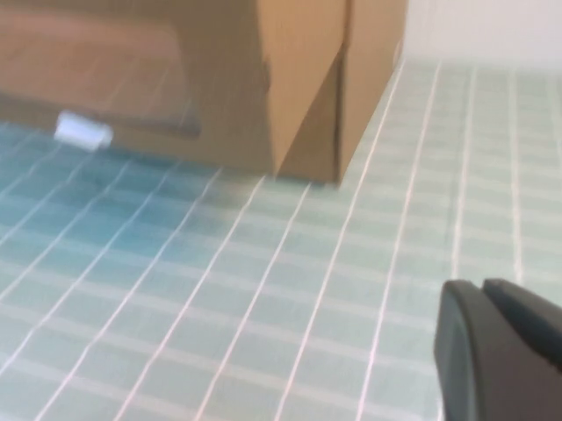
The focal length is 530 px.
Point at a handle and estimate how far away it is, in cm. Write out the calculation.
Pixel: (83, 131)
Endpoints: (56, 124), (111, 141)
Apparent size = √((111 − 56)² + (141 − 124)²) = 58 px
Real size ≈ 3.7 cm
Distance = focal length × real size / apparent size = 530 × 3.7 / 58 = 33.8 cm
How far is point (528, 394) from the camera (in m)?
0.064
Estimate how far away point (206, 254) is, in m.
0.452
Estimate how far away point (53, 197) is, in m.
0.525
